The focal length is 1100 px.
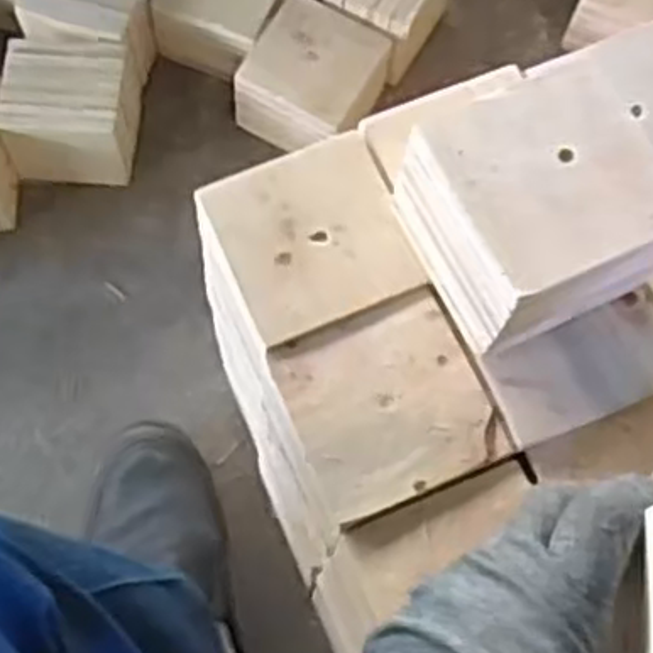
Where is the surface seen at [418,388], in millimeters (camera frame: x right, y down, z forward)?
(43, 29, 526)

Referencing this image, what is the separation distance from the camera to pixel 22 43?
0.86 metres

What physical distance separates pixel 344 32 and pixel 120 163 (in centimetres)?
20.4

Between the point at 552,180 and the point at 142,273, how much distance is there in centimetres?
47.3

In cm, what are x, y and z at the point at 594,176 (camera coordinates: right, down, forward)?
(11.4, -6.4, 47.8)

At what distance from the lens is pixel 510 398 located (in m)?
0.52

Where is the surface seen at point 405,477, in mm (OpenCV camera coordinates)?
(36, 70, 511)

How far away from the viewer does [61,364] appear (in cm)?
85.0

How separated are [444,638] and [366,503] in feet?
0.40

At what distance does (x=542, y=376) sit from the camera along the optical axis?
20.60 inches

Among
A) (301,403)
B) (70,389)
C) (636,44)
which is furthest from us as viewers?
(70,389)

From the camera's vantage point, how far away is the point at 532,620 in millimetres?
389

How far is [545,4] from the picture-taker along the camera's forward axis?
975mm

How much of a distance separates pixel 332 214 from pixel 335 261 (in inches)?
1.02

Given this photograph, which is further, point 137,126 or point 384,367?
point 137,126

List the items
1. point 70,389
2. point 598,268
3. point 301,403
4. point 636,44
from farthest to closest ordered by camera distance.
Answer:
point 70,389
point 636,44
point 301,403
point 598,268

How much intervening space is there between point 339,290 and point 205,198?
8.3 centimetres

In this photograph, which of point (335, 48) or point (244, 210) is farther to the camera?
point (335, 48)

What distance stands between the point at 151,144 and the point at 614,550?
623 millimetres

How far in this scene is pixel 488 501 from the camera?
0.52 meters

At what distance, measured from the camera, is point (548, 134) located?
48.4 cm

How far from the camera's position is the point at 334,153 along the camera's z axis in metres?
0.57
